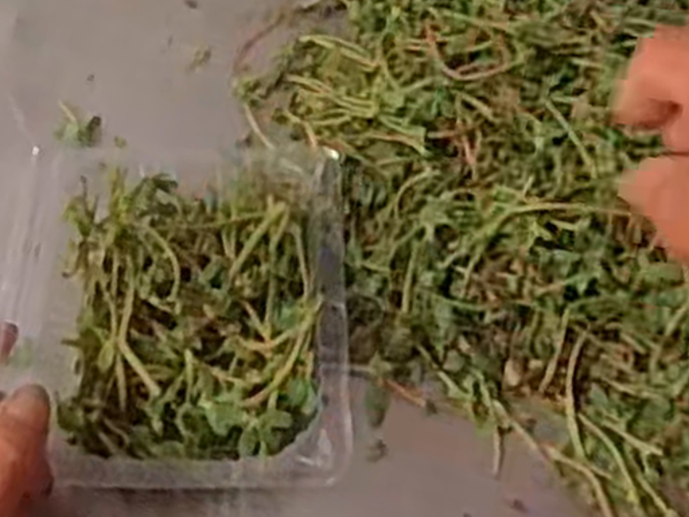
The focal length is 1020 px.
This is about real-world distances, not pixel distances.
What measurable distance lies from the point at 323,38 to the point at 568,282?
168mm

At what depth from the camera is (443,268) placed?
41.0 centimetres

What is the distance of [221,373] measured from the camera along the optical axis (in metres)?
0.364

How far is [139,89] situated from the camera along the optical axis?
47.6 centimetres

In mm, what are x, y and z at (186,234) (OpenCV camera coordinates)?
(-61, -9, 390)

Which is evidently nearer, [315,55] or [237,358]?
[237,358]

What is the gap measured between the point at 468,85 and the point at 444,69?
0.058 ft

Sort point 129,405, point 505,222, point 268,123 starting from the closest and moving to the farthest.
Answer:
point 129,405 → point 505,222 → point 268,123

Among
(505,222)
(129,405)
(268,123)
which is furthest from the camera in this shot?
(268,123)

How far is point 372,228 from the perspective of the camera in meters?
0.429

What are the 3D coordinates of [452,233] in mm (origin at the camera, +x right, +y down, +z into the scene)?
(42, -10, 412)

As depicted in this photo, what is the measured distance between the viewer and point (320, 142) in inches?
17.60

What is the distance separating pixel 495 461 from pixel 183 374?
114 mm

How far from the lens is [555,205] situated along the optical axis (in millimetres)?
403

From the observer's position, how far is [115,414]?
35.9cm

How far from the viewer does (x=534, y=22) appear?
46.3 cm

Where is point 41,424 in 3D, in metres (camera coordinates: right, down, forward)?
(-0.096, 0.053, 0.317)

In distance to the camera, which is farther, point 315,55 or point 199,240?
point 315,55

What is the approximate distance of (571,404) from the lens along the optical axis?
0.389m

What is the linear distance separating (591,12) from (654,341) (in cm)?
14.9

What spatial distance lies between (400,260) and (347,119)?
7.6cm

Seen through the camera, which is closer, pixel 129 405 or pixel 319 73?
pixel 129 405

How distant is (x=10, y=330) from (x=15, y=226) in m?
0.112
